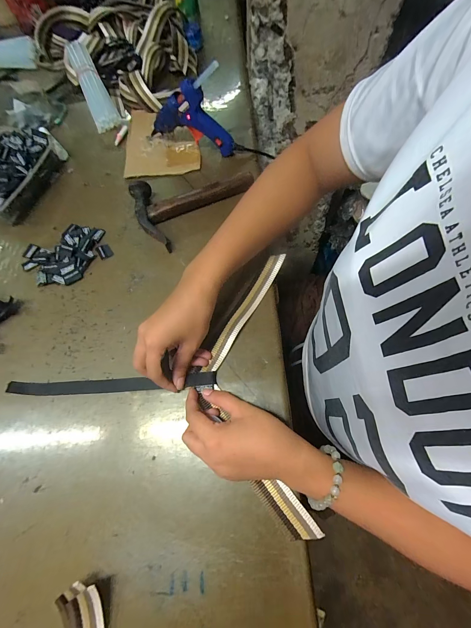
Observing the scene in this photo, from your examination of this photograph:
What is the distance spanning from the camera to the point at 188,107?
420mm

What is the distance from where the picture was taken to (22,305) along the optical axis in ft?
1.258

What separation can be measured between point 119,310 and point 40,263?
14.7 centimetres

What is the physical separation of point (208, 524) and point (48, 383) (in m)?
0.253

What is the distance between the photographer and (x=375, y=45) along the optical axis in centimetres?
42.1

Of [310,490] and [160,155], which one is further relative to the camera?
[160,155]

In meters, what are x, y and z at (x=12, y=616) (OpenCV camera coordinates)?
(-0.211, 0.289, 0.239)

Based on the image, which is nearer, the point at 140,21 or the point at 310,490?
the point at 310,490

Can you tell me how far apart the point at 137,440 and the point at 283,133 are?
58.3cm

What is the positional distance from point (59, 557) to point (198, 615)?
0.150 meters

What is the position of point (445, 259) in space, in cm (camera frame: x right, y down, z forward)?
(13.0, -3.2, 15.9)

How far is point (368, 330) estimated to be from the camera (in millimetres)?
205

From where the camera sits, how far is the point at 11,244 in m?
0.429

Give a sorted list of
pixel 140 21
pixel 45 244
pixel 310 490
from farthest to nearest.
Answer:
1. pixel 140 21
2. pixel 45 244
3. pixel 310 490

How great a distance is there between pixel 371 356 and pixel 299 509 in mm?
179

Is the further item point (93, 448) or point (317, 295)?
point (317, 295)

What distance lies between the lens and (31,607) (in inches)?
9.47

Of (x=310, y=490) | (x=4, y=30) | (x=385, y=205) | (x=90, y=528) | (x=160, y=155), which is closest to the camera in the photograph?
(x=385, y=205)

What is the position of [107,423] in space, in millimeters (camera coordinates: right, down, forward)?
(-150, 132, 308)

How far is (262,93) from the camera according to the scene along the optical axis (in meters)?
0.536

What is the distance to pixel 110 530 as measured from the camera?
26.3 centimetres

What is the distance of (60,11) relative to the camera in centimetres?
59.0

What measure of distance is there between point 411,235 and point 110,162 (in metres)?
0.498
